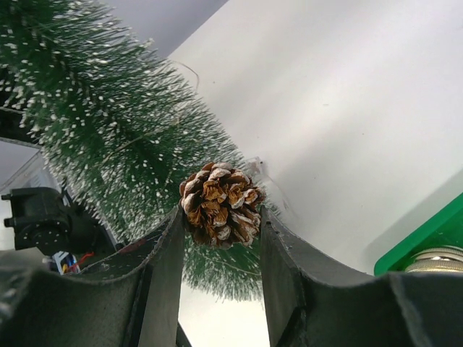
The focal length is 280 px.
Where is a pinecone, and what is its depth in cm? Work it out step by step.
Location: (221, 199)
Opposite edges: (222, 163), (222, 248)
Size in pixels = 248 - 163 = 85 px
Actual size ≈ 4.0 cm
Depth = focal length · actual size / size in pixels = 280 · 4.0 / 85 = 13.2 cm
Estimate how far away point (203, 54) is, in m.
0.593
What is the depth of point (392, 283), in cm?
3.4
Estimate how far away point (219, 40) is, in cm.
59.1
